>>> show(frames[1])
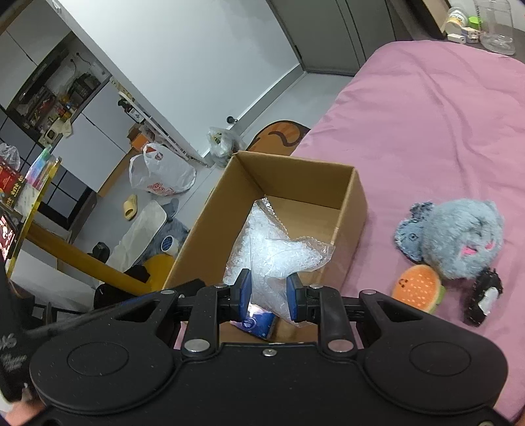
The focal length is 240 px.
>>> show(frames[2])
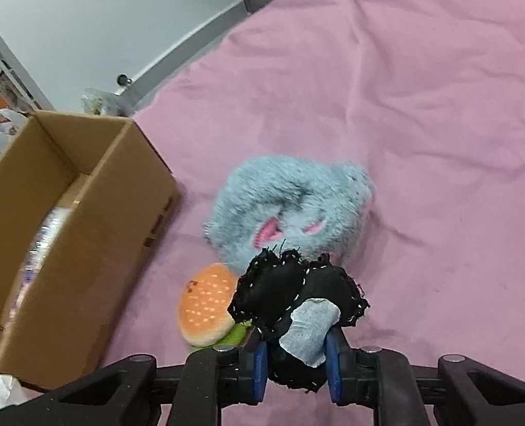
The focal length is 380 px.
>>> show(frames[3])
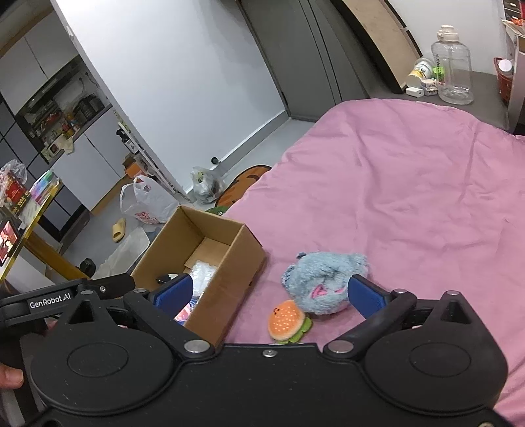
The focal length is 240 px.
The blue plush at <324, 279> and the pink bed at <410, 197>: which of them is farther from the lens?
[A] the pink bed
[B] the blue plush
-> [A] the pink bed
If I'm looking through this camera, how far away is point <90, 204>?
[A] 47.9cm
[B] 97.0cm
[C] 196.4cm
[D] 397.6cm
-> [C] 196.4cm
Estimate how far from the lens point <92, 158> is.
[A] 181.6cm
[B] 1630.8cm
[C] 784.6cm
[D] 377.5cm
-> [A] 181.6cm
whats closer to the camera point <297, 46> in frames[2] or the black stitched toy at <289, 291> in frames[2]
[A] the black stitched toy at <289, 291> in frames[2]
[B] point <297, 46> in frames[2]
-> [A] the black stitched toy at <289, 291> in frames[2]
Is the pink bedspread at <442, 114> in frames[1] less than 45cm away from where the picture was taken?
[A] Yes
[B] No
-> [A] Yes
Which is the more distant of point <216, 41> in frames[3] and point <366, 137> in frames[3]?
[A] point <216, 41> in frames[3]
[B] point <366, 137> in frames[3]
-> [A] point <216, 41> in frames[3]
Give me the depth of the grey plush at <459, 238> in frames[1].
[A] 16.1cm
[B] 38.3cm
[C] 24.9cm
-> [A] 16.1cm
